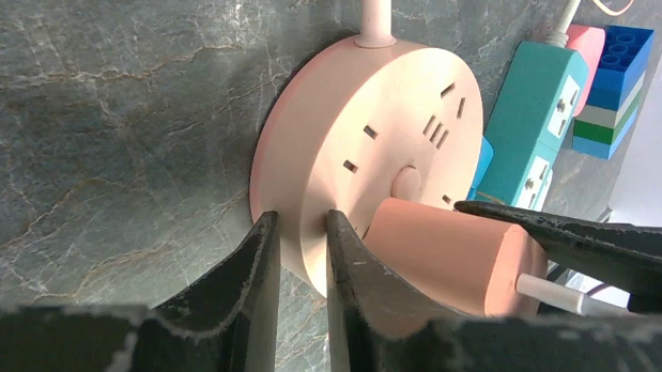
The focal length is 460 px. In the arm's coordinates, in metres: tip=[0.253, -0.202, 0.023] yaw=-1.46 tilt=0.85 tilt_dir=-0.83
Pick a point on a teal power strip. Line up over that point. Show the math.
Teal power strip: at (550, 71)
Where the gripper would land: (300, 220)
Offset right in the image ≈ 0.192 m
Offset up in the image ≈ 0.018 m
Image right, in the arm's axes = (cos(yaw), sin(yaw)) = (cos(-1.46), sin(-1.46)) = (0.111, -0.994)
Image up, in the arm's axes = (-sin(yaw), cos(yaw)) = (0.994, 0.111)
Move = offset right * image right + offset up * image up = 0.192 * (0.111, -0.994) + 0.018 * (0.994, 0.111) = (0.039, -0.189) m
Target = tip + move = (0.253, -0.202) + (0.039, -0.189) = (0.292, -0.391) m
Length of the move = sqrt(0.039^2 + (-0.189)^2) = 0.193 m
Already lined up (within 0.02 m)? 0.193 >= 0.02, so no
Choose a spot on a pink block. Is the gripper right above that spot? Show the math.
Pink block: at (587, 37)
Where the gripper would land: (300, 220)
Offset right in the image ≈ 0.269 m
Offset up in the image ≈ 0.026 m
Image right, in the arm's axes = (cos(yaw), sin(yaw)) = (cos(-1.46), sin(-1.46)) = (0.111, -0.994)
Image up, in the arm's axes = (-sin(yaw), cos(yaw)) = (0.994, 0.111)
Move = offset right * image right + offset up * image up = 0.269 * (0.111, -0.994) + 0.026 * (0.994, 0.111) = (0.056, -0.265) m
Target = tip + move = (0.253, -0.202) + (0.056, -0.265) = (0.309, -0.467) m
Length of the move = sqrt(0.056^2 + (-0.265)^2) = 0.271 m
Lined up (within 0.02 m)? 0.271 >= 0.02, so no
